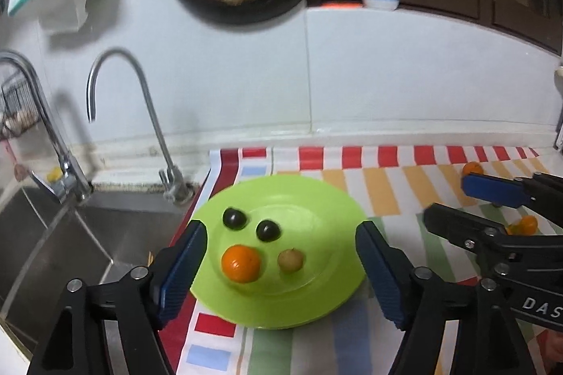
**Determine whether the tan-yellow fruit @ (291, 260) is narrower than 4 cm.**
Yes

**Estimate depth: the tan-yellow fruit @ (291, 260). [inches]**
9.2 in

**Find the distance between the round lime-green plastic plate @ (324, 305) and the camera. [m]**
0.196 m

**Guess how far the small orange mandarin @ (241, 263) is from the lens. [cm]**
22.0 cm

